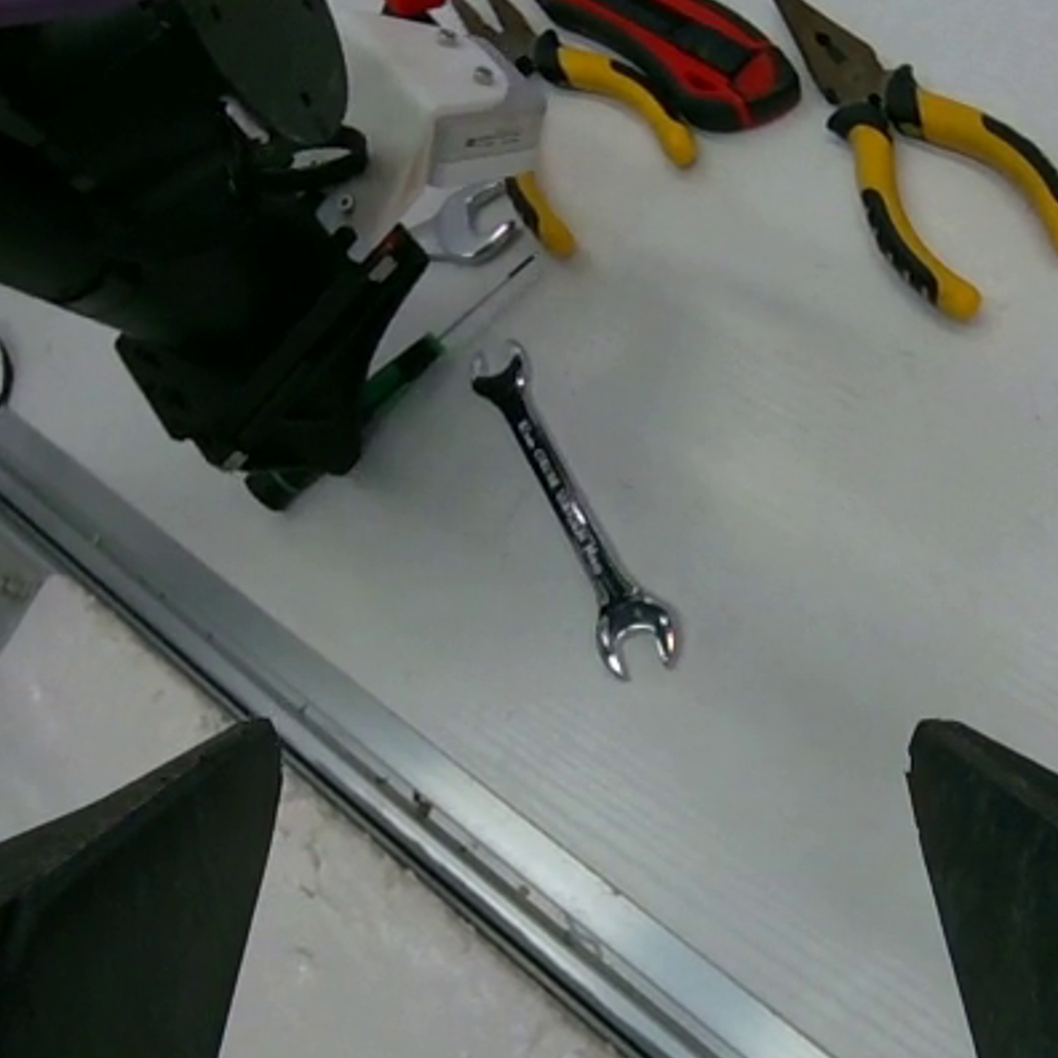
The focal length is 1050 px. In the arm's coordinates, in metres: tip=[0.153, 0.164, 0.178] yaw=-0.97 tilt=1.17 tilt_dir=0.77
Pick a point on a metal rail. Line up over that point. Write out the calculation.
Metal rail: pixel (538, 856)
Spot straight below the gripper: (837, 825)
Error right in the image ≈ -0.100 m
Error up in the image ≈ -0.006 m
Image right, in the arm's axes = (cos(yaw), sin(yaw)) = (cos(-0.97), sin(-0.97)) = (0.565, -0.825)
Image up, in the arm's axes = (-sin(yaw), cos(yaw)) = (0.825, 0.565)
Move = error right × image right + error up × image up = -0.100 × (0.565, -0.825) + (-0.006) × (0.825, 0.565) = (-0.061, 0.079) m
New position = tip + move = (0.153, 0.164) + (-0.061, 0.079) = (0.092, 0.243) m
Distance to move = √((-0.061)² + 0.079²) = 0.100 m
Lined up already (within 0.02 m)? 0.100 ≥ 0.02, so no
